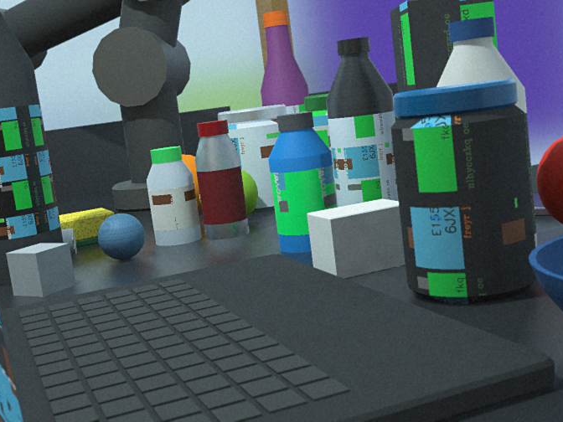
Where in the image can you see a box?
(357, 239)

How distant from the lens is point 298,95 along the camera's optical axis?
0.978 meters

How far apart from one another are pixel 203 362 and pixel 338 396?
0.276 ft

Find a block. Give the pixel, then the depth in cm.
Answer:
(41,269), 61.9 cm

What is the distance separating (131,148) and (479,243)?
2.360ft

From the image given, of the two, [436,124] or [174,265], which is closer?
[436,124]

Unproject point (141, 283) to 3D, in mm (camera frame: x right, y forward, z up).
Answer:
(-100, 568, -52)

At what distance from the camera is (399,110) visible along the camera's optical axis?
466mm

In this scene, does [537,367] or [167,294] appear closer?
[537,367]

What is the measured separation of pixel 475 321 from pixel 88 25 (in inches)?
34.57

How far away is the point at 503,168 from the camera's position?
17.55 inches

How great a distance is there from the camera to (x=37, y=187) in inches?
26.92

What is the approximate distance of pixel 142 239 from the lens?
2.382 ft

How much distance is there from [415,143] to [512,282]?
0.096m

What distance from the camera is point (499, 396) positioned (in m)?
0.318

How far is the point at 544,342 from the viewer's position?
1.261 ft

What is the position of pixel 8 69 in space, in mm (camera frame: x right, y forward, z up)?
(-229, 663, 119)

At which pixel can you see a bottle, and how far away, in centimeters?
[173,198], 76.8 centimeters

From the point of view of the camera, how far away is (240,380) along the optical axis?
346 millimetres

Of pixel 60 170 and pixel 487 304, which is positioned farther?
pixel 60 170
